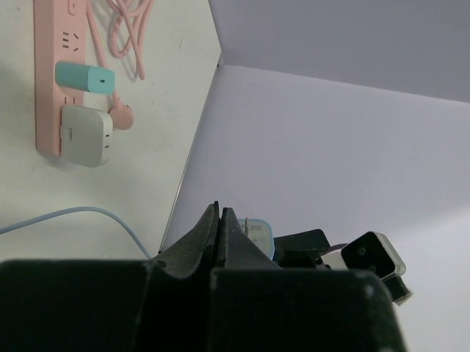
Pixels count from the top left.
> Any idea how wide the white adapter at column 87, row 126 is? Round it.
6 centimeters.
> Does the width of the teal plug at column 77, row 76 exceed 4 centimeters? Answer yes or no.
No.
